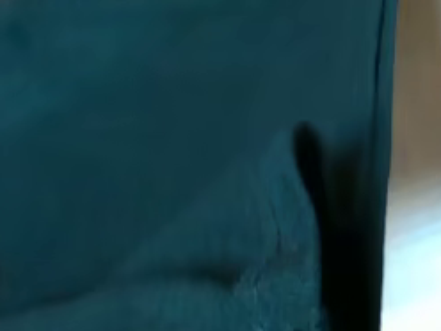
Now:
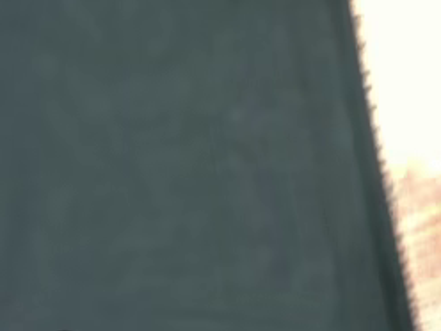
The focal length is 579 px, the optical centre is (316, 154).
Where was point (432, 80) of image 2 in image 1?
out of view
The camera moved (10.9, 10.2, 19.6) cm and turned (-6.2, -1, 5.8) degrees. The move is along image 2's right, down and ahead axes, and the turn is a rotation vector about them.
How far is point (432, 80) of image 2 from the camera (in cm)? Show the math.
Same point in image 1: out of view, so can't triangulate
Estimated depth ≈ 18.4 cm
